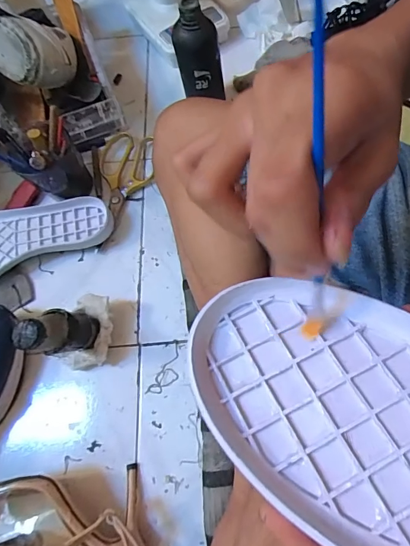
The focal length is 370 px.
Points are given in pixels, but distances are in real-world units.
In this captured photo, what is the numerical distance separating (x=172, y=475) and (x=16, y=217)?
1.347ft

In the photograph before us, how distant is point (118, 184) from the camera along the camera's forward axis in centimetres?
59.8

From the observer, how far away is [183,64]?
0.529 metres

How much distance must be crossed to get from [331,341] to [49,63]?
529 mm

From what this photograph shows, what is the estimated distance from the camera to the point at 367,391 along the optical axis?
172 millimetres

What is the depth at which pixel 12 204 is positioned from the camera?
605 millimetres

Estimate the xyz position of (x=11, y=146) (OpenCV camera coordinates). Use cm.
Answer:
(-25.9, -17.4, 52.4)

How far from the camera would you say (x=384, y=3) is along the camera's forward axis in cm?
60.2

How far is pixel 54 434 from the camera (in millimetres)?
508

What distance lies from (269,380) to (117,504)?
0.365m

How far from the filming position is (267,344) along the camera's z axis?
190 mm

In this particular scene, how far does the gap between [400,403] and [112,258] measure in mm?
467

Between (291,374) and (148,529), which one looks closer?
(291,374)

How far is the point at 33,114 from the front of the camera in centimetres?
61.2

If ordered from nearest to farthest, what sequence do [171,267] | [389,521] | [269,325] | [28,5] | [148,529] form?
[389,521]
[269,325]
[148,529]
[171,267]
[28,5]

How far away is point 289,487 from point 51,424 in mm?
425

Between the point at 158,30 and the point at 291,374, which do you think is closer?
the point at 291,374

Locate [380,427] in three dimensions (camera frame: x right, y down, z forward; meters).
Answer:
(0.078, 0.067, 0.164)

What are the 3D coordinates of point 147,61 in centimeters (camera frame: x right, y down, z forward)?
(-10.6, -40.0, 67.9)

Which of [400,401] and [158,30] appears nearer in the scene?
[400,401]

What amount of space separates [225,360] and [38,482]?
0.344m

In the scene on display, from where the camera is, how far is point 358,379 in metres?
0.174

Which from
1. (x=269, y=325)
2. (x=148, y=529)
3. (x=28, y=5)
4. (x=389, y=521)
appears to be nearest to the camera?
(x=389, y=521)
